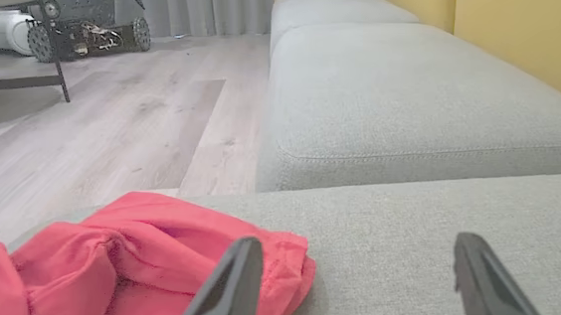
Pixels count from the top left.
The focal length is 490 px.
* **point (17, 169) / point (175, 273) distance (metres):** 1.53
* **depth reading for point (175, 273) (metres):** 0.26
* **camera depth of point (17, 169) (metres):** 1.59
* **depth excess of point (443, 43) over point (80, 301) (metres):** 1.00
* **point (144, 309) depth value (metres):** 0.25
* **point (19, 90) vs point (6, 148) nearer camera:** point (6, 148)
* **real distance point (443, 43) to point (6, 148) (metres):** 1.45
